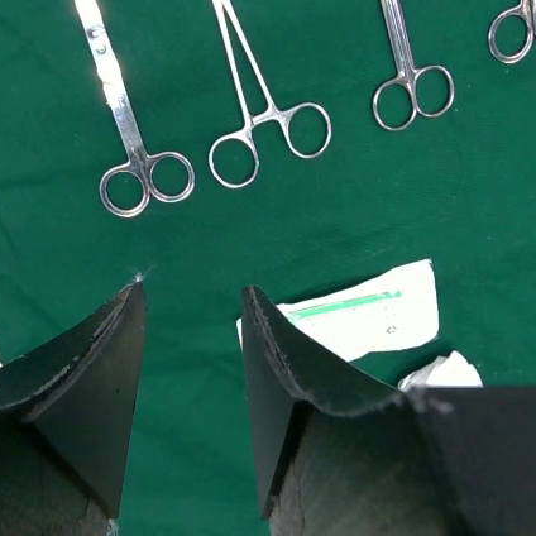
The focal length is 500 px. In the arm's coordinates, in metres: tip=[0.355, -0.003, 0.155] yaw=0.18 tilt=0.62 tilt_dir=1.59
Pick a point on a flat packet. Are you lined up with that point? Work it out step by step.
Flat packet: pixel (365, 315)
Where the gripper would land, going straight down: (178, 203)
Gap right in the picture ≈ 0.116 m
Gap up in the picture ≈ -0.072 m
Picture right, in the arm's axes = (cos(yaw), sin(yaw)) = (cos(0.18), sin(0.18)) = (0.984, 0.179)
Picture up, in the arm's axes = (-sin(yaw), cos(yaw)) = (-0.179, 0.984)
Move = gap right × picture right + gap up × picture up = 0.116 × (0.984, 0.179) + (-0.072) × (-0.179, 0.984) = (0.127, -0.050) m
New position = tip + move = (0.355, -0.003) + (0.127, -0.050) = (0.482, -0.053) m
Length of the move = √(0.127² + (-0.050)²) = 0.136 m
Lined up (within 0.02 m)? 0.136 ≥ 0.02, so no
